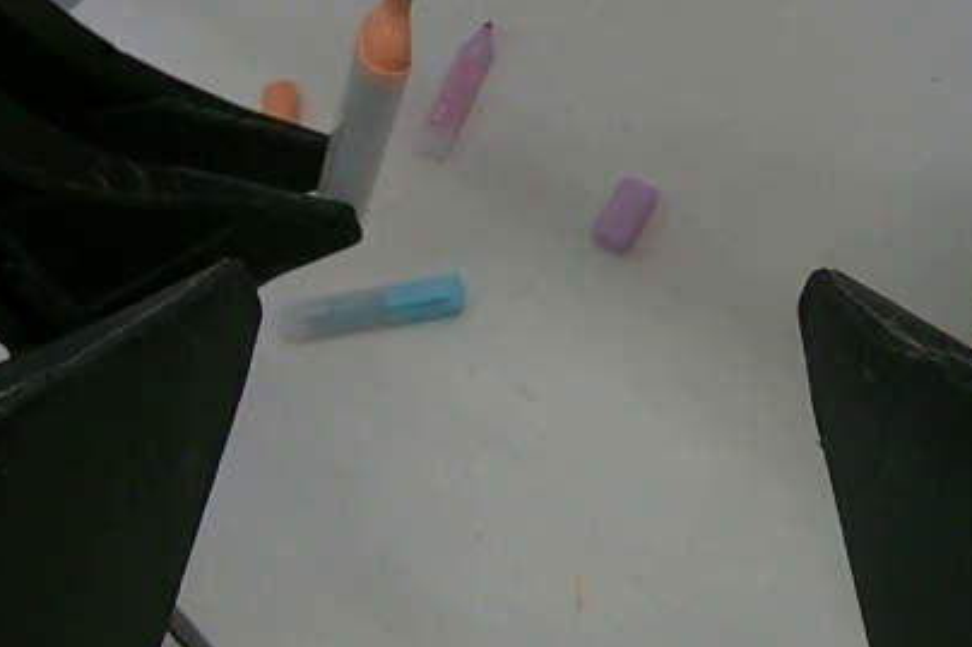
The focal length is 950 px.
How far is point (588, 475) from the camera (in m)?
0.493
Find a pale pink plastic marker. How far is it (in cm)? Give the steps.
Pixel: (465, 73)
Edge pixels: (428, 157), (489, 23)
Apparent span = √((489 − 428)² + (157 − 23)²) = 147 px
Actual span ≈ 10.3 cm
Depth = focal length × actual span ÷ apparent span = 950 × 10.3 ÷ 147 = 66.6 cm
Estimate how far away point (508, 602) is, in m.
0.476
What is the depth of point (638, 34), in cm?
61.1
